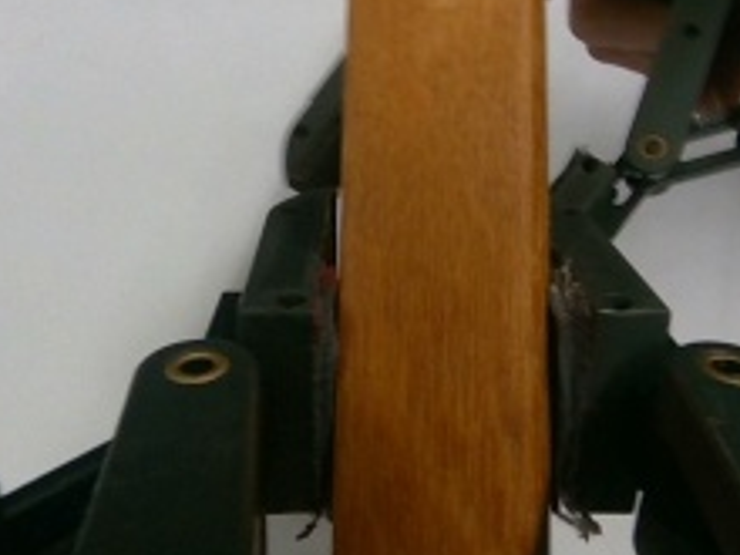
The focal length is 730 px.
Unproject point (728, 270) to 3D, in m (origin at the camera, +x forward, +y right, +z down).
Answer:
(0.293, 0.142, -0.003)

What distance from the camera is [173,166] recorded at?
31.9 centimetres

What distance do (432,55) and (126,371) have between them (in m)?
0.214

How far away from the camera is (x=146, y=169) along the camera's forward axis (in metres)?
0.318

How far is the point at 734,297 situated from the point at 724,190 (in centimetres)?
5.4

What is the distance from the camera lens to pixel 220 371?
0.075 metres

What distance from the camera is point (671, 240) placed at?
0.985 feet

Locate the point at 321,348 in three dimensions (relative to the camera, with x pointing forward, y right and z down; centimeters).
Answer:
(8.2, -0.6, 0.8)

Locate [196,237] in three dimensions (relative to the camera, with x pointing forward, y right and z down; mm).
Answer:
(300, -72, -17)

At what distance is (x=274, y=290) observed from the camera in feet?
0.277

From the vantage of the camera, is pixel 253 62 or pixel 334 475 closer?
pixel 334 475

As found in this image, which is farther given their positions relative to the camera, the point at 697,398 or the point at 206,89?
the point at 206,89

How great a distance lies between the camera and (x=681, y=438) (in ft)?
0.230

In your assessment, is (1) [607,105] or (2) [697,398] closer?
(2) [697,398]

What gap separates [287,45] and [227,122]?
58 millimetres

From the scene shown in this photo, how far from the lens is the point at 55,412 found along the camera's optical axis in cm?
26.0

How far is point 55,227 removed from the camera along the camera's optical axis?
301 millimetres

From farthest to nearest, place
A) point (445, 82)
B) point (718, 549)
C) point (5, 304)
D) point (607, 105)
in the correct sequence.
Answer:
point (607, 105)
point (5, 304)
point (445, 82)
point (718, 549)

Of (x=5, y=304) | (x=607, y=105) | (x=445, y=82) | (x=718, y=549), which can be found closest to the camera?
(x=718, y=549)

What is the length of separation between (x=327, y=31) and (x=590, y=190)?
25.5cm

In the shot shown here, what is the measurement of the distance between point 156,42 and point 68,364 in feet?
0.585

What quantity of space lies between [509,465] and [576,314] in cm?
1.8

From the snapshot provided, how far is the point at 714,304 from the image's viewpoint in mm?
285
